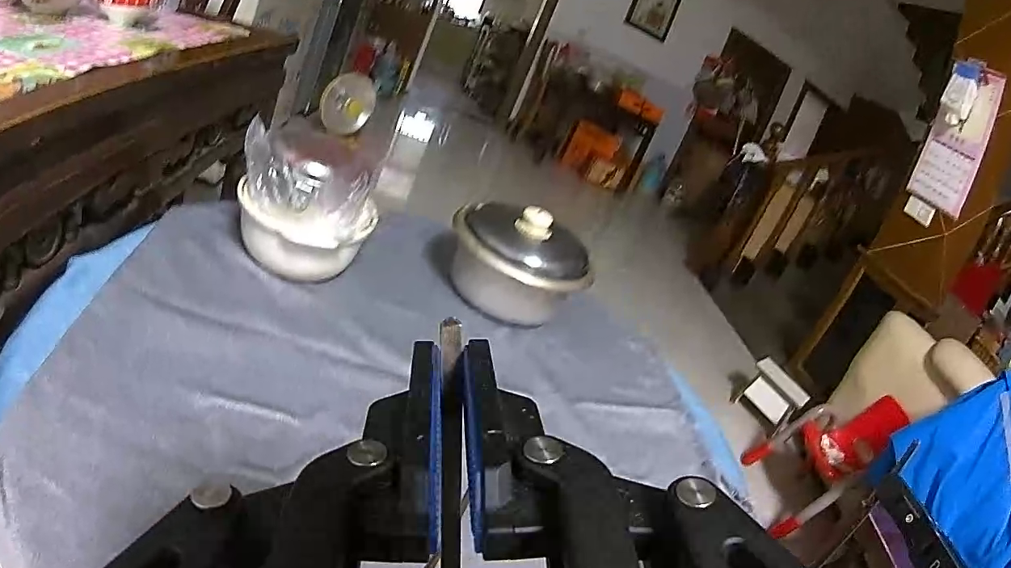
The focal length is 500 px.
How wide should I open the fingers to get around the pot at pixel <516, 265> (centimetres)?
That'd be about 19.7 cm.

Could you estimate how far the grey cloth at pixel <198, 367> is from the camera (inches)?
Estimated at 16.5 in.

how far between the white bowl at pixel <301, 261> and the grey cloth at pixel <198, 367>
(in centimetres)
19.1 cm or so.

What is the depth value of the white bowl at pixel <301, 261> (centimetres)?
57.2 cm from the camera.

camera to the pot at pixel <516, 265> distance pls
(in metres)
Close to 0.637 m.

